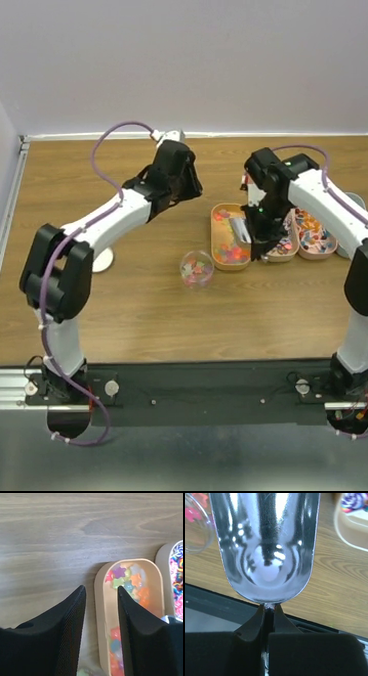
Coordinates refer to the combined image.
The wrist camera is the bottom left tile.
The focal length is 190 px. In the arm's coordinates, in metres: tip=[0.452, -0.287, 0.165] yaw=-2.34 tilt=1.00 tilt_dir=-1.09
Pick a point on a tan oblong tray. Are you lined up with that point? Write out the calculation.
Tan oblong tray: at (103, 607)
Where the gripper would land if lowered straight down: (62, 584)
Error right in the picture ≈ 0.050 m
Error up in the picture ≈ -0.033 m
Picture right, in the arm's axes = (cos(yaw), sin(yaw)) = (cos(-2.34), sin(-2.34)) = (-0.696, -0.718)
Picture up, in the arm's axes = (-sin(yaw), cos(yaw)) = (0.718, -0.696)
Move = error right × picture right + error up × picture up = 0.050 × (-0.696, -0.718) + (-0.033) × (0.718, -0.696) = (-0.058, -0.013) m
Goal = tip + move = (0.452, -0.287) + (-0.058, -0.013) = (0.394, -0.300) m
Length of the move = √((-0.058)² + (-0.013)²) = 0.059 m
Lined up (within 0.02 m)? 0.059 ≥ 0.02, so no
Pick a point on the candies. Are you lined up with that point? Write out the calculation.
Candies: at (132, 582)
Where the gripper would land if lowered straight down: (62, 584)
Error right in the picture ≈ 0.114 m
Error up in the picture ≈ 0.000 m
Picture right, in the arm's axes = (cos(yaw), sin(yaw)) = (cos(-2.34), sin(-2.34)) = (-0.696, -0.718)
Picture up, in the arm's axes = (-sin(yaw), cos(yaw)) = (0.718, -0.696)
Move = error right × picture right + error up × picture up = 0.114 × (-0.696, -0.718) + 0.000 × (0.718, -0.696) = (-0.079, -0.082) m
Goal = tip + move = (0.452, -0.287) + (-0.079, -0.082) = (0.373, -0.369) m
Length of the move = √((-0.079)² + (-0.082)²) = 0.114 m
Lined up (within 0.02 m)? 0.114 ≥ 0.02, so no
